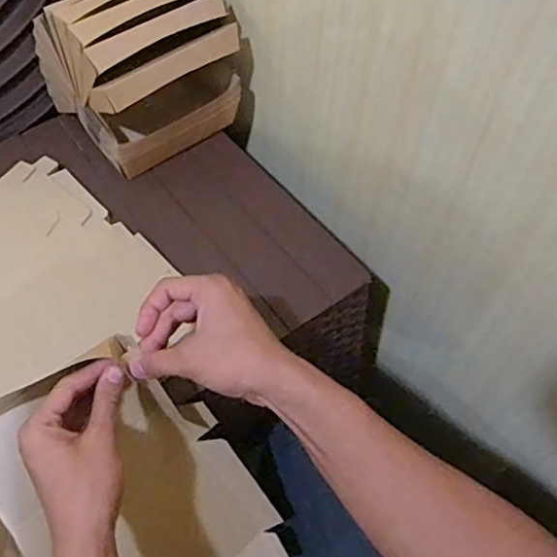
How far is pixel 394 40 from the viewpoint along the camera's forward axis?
21.44 inches

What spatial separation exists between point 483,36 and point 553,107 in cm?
7.3

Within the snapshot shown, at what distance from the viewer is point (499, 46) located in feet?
1.54

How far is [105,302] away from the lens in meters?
0.62

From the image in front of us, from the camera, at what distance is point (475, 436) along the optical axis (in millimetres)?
822

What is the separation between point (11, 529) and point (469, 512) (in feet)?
1.18

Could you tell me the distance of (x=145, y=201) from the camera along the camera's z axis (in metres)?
0.71

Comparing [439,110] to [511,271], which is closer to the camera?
[439,110]

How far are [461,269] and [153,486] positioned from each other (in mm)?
374

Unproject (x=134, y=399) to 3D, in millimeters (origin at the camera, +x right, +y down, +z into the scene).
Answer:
(-136, 108, 558)

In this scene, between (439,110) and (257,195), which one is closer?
(439,110)

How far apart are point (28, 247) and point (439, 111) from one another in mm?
451

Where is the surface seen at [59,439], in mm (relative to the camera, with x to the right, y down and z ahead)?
(-165, 117, 444)

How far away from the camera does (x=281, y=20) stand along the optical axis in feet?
2.14

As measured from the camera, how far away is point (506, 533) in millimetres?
450

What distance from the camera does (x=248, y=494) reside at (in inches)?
23.74

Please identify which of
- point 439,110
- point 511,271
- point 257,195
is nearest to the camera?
point 439,110

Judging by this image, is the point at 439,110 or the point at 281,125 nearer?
the point at 439,110

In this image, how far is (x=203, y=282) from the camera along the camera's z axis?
490 millimetres

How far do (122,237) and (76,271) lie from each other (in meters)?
0.06

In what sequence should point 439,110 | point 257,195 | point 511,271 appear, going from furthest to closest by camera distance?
point 257,195 > point 511,271 > point 439,110

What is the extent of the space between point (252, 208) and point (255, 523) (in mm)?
325

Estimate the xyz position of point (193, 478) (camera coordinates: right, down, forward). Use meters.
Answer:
(-0.086, 0.185, 0.595)
